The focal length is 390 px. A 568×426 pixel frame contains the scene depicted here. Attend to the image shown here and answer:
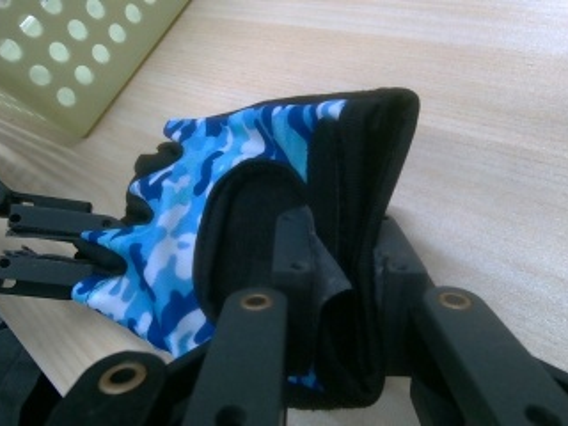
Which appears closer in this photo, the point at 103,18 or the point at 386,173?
the point at 386,173

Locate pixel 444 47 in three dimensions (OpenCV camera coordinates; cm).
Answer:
(6.3, -6.5, 15.0)

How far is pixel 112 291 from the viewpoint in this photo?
0.104 m

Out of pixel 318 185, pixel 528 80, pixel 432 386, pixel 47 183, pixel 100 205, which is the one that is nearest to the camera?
pixel 432 386

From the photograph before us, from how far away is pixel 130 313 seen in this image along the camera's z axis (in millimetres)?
98

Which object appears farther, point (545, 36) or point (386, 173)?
point (545, 36)

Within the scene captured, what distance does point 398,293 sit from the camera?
7.3 centimetres

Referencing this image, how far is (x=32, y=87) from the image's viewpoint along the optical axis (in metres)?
0.193

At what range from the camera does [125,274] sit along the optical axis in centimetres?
10.7

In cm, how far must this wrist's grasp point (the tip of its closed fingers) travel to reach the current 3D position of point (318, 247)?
2.8

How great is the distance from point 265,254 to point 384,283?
0.107 ft

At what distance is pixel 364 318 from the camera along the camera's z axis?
0.248 feet

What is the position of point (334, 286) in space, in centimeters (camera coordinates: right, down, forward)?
(1.0, 1.4, 7.6)

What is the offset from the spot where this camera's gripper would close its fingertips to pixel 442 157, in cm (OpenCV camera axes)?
(4.2, -2.6, 1.9)

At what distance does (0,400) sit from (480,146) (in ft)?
1.107

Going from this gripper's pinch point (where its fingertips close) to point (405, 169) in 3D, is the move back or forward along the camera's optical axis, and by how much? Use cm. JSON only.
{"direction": "forward", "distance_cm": 2.3}

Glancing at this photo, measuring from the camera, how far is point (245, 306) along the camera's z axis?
2.68 inches

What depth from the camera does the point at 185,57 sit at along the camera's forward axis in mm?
221

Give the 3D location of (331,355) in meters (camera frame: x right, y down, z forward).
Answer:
(0.009, 0.028, 0.076)

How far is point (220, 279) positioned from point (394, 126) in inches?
2.13

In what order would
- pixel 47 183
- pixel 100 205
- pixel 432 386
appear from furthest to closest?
pixel 47 183
pixel 100 205
pixel 432 386

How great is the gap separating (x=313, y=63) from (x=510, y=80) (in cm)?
8.2

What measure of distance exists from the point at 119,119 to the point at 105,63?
31mm

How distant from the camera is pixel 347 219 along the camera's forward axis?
0.275 ft

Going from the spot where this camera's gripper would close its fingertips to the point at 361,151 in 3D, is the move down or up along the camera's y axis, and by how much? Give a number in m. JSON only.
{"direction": "up", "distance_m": 0.020}

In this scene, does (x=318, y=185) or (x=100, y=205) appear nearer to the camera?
(x=318, y=185)
